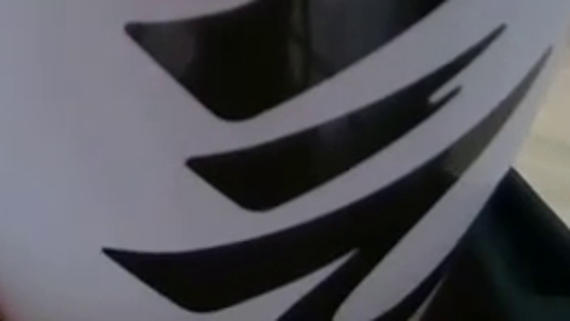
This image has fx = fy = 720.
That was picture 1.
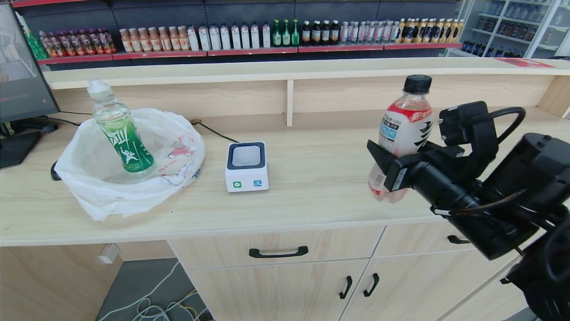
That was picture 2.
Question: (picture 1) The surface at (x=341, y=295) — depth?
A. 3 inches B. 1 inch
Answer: A. 3 inches

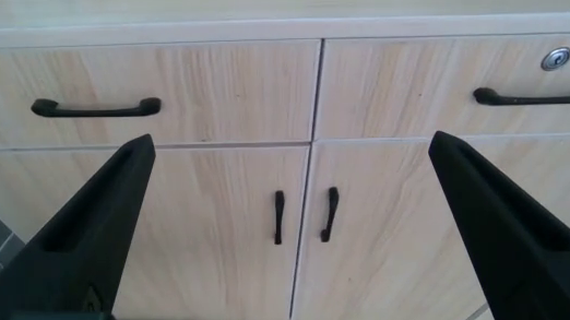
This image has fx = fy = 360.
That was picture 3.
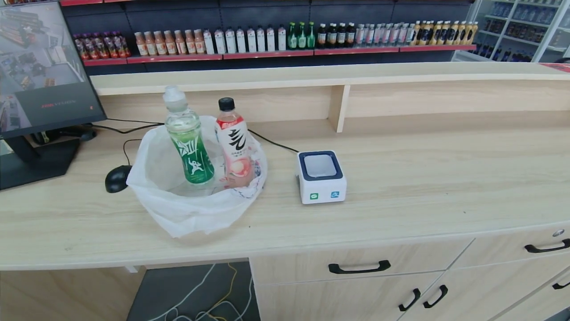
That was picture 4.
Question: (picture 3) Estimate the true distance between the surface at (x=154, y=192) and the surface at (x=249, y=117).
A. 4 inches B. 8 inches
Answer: B. 8 inches

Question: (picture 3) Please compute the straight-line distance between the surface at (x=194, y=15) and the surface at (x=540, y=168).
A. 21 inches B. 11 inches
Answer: A. 21 inches

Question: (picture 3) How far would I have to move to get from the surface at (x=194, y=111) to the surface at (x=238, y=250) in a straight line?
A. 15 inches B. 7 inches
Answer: A. 15 inches

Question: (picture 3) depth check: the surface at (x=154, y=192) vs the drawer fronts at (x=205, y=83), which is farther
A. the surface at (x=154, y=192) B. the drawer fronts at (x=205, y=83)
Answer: A. the surface at (x=154, y=192)

